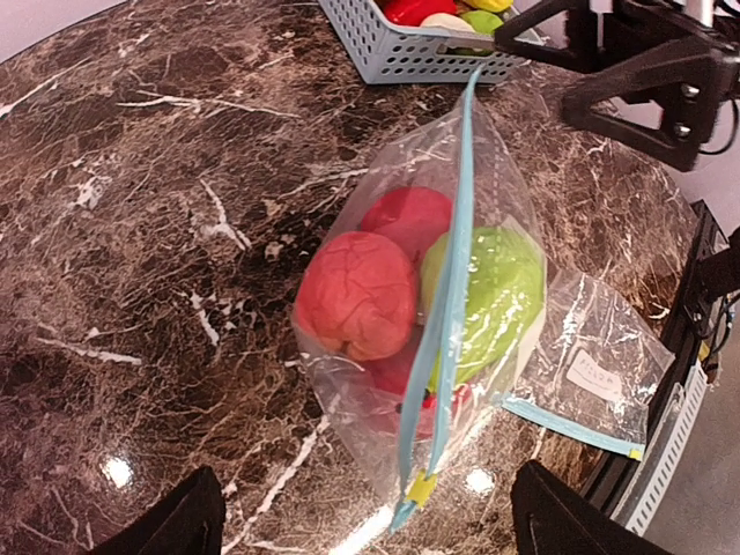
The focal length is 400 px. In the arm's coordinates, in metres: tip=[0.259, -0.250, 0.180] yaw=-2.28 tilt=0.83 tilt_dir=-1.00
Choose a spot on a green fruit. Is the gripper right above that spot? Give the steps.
Green fruit: at (504, 303)
Going straight down, the gripper lands at: (291, 450)
Gap right in the image ≈ 0.081 m
Gap up in the image ≈ 0.070 m
Image right, in the arm's axes = (cos(yaw), sin(yaw)) = (cos(-2.28), sin(-2.28)) = (-0.651, -0.759)
Image up, in the arm's axes = (-sin(yaw), cos(yaw)) = (0.759, -0.651)
Move = gap right * image right + gap up * image up = 0.081 * (-0.651, -0.759) + 0.070 * (0.759, -0.651) = (0.000, -0.107) m
Goal = tip + move = (0.259, -0.250) + (0.000, -0.107) = (0.259, -0.357) m
Length of the move = sqrt(0.000^2 + (-0.107)^2) = 0.107 m
Lined up (within 0.02 m)? 0.107 >= 0.02, so no
